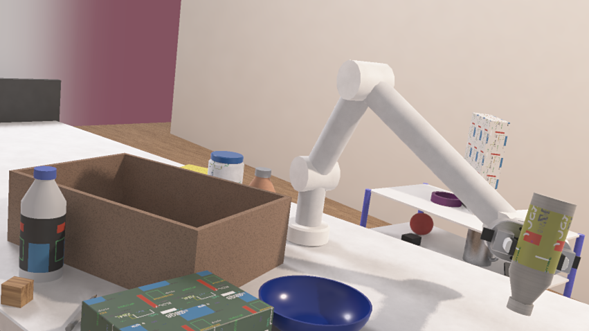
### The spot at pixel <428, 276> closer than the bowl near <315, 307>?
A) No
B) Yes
A) No

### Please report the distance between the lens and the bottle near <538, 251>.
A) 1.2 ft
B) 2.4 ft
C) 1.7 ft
B) 2.4 ft

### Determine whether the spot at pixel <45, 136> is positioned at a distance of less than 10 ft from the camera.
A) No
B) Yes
B) Yes

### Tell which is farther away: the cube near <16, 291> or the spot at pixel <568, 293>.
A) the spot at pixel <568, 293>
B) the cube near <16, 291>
A) the spot at pixel <568, 293>

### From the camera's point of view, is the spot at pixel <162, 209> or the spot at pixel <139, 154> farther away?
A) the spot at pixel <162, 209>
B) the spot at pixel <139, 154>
B) the spot at pixel <139, 154>

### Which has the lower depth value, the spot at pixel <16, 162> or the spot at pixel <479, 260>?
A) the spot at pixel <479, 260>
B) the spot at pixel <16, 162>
B) the spot at pixel <16, 162>

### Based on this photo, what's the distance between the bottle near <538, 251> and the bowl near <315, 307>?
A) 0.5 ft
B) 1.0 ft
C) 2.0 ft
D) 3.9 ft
B) 1.0 ft

